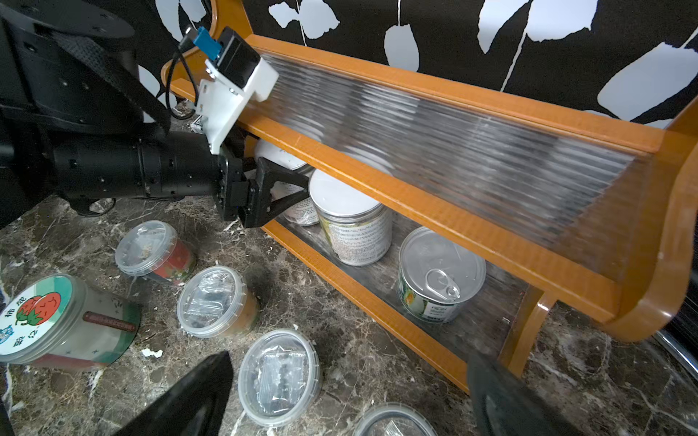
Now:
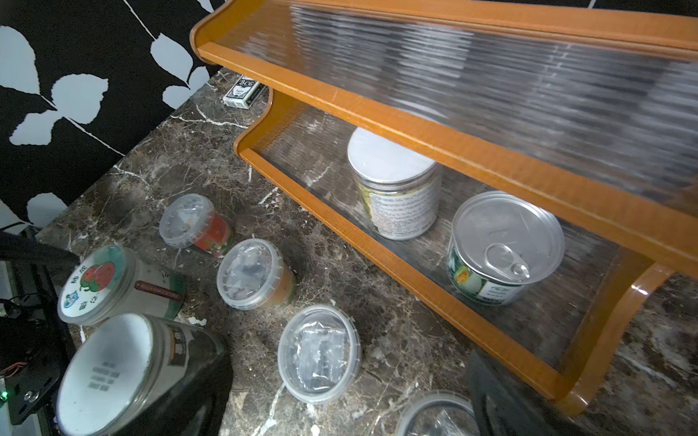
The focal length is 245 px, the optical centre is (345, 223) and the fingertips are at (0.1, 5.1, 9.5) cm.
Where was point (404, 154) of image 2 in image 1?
[358, 192]
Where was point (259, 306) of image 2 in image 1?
[220, 334]
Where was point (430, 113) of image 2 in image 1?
[377, 161]
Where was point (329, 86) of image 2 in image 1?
[293, 132]
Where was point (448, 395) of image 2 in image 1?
[396, 406]
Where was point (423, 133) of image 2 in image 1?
[370, 179]
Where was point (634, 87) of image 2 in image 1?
[539, 148]
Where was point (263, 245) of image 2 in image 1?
[226, 271]
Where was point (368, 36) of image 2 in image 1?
[331, 91]
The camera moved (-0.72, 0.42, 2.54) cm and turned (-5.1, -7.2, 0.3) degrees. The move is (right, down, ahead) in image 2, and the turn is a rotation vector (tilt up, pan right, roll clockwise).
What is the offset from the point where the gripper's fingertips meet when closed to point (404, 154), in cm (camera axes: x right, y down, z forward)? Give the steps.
Match in image 1: (358, 192)
Lens distortion: small
With the camera's turn undone = (358, 192) rotated by (5.1, 7.2, -0.3) degrees = (389, 169)
Disparity in x = 389 - 404 = -15 px
Pixels from centre = 389 - 345 = 44 px
Depth = (focal length · move right - pixels from centre · move ahead) / disparity = (245 · (-0.72) - 44 · 2.54) / (-15) = (-176.4 - 111.76) / (-15) = -288.16 / (-15) = 19.2 cm
Right of the camera ≈ 4.6 cm
Down from the camera ≈ -5.0 cm
Offset = (right, down, depth) - fingertips = (4.6, -5.0, 19.2) - (0.1, 5.1, 9.5) = (4.5, -10.1, 9.7) cm
Between the fingers? no
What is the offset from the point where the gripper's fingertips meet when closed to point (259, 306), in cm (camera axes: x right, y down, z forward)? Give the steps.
Match in image 1: (220, 334)
Lens distortion: small
With the camera's turn undone = (220, 334) rotated by (5.1, 7.2, -0.3) degrees = (261, 304)
Disparity in x = 261 - 259 = 2 px, too small to triangulate
Estimated depth ≈ 24.8 cm
Right of the camera ≈ -8.7 cm
Down from the camera ≈ 7.9 cm
Offset = (right, down, depth) - fingertips = (-8.7, 7.9, 24.8) - (0.1, 5.1, 9.5) = (-8.8, 2.8, 15.3) cm
Between the fingers? no
